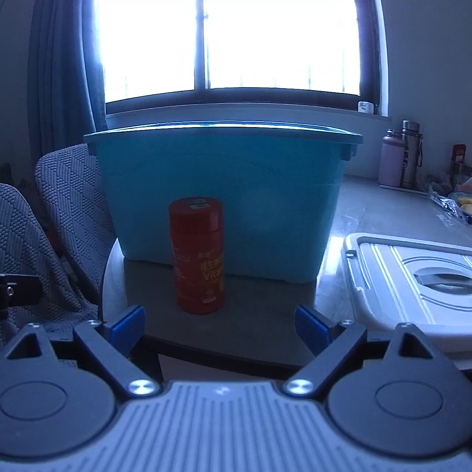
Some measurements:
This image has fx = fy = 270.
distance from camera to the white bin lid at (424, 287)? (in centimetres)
27.2 centimetres
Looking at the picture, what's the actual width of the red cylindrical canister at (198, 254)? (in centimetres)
4.7 centimetres
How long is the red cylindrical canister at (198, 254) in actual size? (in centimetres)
11.7 centimetres
